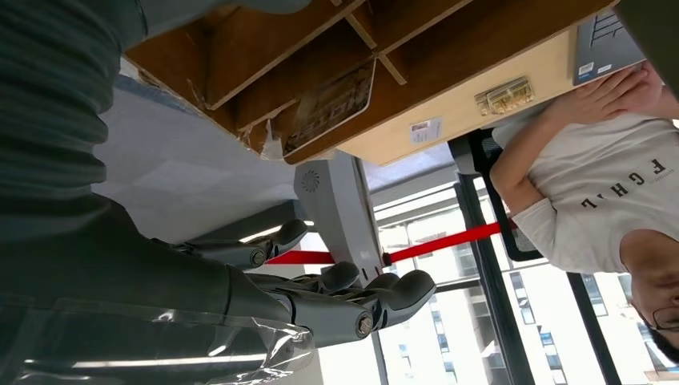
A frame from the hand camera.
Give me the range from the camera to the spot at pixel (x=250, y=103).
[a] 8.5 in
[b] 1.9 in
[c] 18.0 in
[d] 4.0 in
a
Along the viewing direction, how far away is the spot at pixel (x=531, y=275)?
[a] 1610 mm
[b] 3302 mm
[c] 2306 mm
b
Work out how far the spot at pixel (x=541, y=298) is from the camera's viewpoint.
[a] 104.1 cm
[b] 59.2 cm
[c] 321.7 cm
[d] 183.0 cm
c
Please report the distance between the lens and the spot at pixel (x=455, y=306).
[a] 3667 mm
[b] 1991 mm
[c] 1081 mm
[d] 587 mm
a
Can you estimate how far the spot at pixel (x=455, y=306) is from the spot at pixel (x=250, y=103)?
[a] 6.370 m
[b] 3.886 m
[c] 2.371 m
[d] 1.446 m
b
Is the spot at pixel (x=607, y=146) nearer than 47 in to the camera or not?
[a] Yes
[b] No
a
